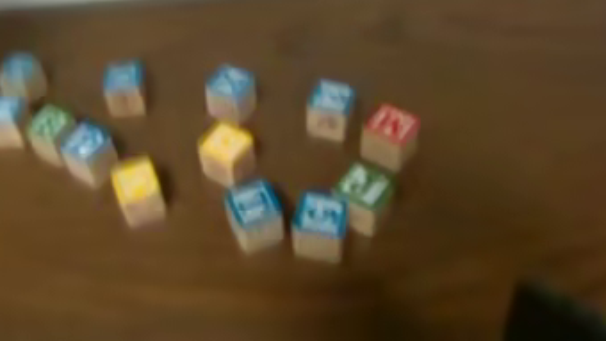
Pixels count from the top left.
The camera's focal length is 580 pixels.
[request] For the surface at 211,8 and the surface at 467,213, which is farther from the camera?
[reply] The surface at 211,8.
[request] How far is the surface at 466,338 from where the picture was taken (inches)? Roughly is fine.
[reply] 14 inches.
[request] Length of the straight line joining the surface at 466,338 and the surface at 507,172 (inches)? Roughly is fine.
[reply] 5 inches.
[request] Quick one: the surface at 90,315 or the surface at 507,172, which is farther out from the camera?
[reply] The surface at 507,172.
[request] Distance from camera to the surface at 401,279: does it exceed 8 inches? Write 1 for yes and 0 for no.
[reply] 1
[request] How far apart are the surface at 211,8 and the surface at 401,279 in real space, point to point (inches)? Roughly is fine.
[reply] 13 inches.
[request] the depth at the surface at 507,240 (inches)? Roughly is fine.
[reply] 16 inches.
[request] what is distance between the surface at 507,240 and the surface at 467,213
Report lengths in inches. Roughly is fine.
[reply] 1 inch.
